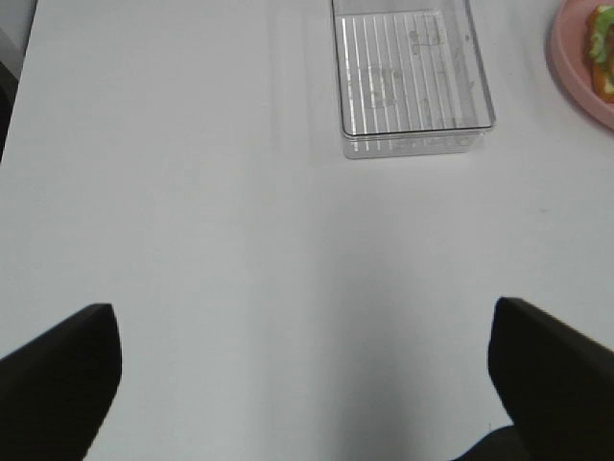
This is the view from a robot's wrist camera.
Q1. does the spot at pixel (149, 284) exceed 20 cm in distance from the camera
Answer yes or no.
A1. yes

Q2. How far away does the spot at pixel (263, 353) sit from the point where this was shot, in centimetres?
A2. 38.3 cm

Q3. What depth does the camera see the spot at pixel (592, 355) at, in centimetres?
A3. 8.9 cm

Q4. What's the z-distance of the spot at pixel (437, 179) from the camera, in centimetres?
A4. 44.2 cm

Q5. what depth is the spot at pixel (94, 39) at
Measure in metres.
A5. 0.501 m

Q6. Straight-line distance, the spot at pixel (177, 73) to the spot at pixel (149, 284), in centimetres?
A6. 21.8 cm

